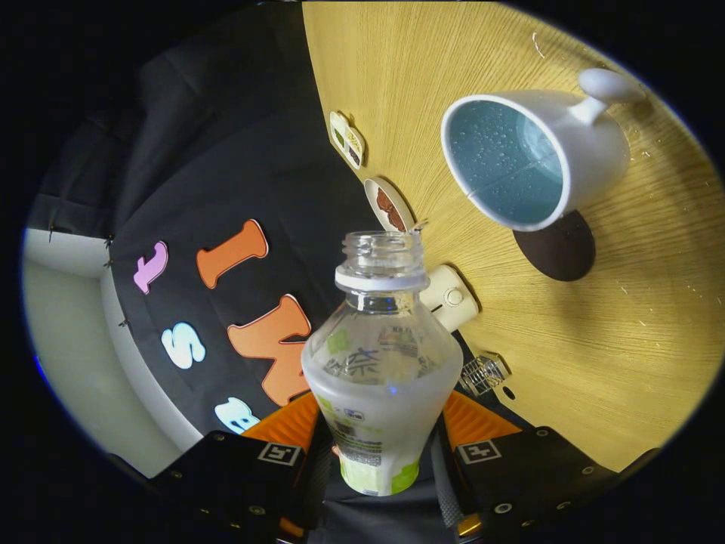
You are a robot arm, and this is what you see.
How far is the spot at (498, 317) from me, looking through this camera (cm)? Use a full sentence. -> Along the camera's viewing axis, the spot at (498, 317) is 36.8 cm out.
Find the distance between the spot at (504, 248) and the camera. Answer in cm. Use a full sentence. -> In this image, the depth of the spot at (504, 248) is roughly 25.5 cm.
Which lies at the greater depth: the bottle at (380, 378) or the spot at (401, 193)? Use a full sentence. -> Depth comparison of the bottle at (380, 378) and the spot at (401, 193): the farther is the spot at (401, 193).
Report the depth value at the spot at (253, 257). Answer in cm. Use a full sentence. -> The camera is separated from the spot at (253, 257) by 73.0 cm.
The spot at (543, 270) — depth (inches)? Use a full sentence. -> The spot at (543, 270) lies at roughly 8.0 in from the camera.
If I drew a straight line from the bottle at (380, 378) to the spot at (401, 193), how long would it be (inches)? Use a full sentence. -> The real-world distance between the bottle at (380, 378) and the spot at (401, 193) is approximately 17.1 in.
